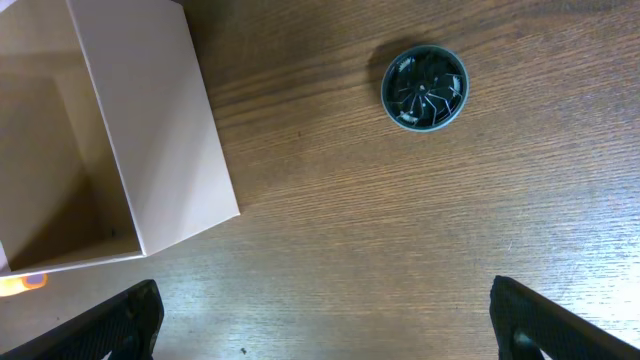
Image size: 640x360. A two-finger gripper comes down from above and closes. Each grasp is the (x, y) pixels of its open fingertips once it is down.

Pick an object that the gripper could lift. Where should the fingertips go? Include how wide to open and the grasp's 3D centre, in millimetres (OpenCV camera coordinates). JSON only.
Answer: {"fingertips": [[374, 118], [481, 63]], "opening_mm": 75, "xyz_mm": [72, -58, 217]}

